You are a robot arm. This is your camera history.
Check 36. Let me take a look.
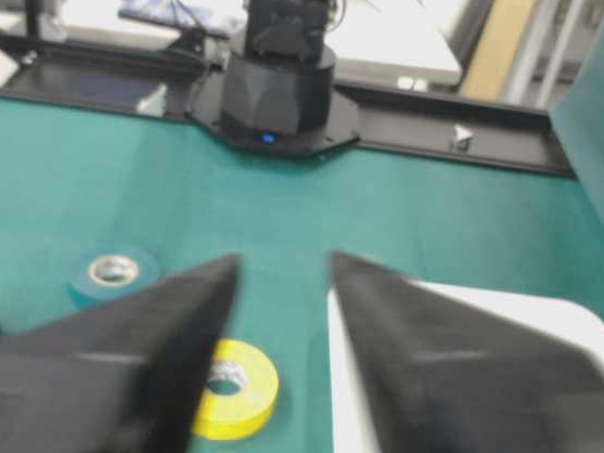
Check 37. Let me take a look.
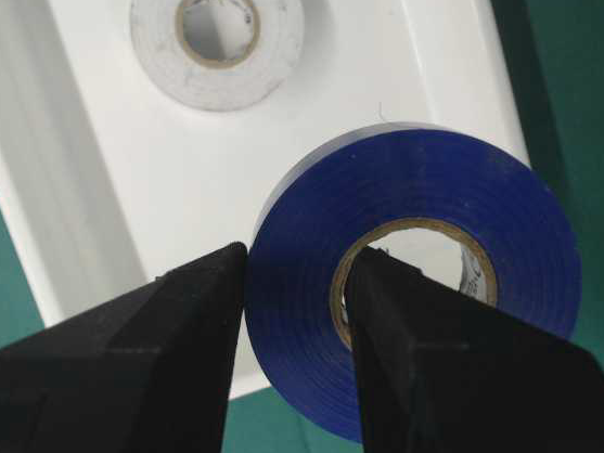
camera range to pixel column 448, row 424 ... 0.078 metres
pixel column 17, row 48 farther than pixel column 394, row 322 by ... 0.205 metres
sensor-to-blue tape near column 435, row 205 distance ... 0.143 metres
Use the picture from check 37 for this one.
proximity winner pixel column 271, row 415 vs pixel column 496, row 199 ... Pixel column 496, row 199
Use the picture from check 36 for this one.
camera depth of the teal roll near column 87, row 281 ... 0.527 metres
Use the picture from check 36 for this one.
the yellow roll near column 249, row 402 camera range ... 0.455 metres
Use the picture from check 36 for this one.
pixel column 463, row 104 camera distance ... 0.927 metres
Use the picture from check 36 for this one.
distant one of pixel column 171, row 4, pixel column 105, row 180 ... Pixel column 171, row 4
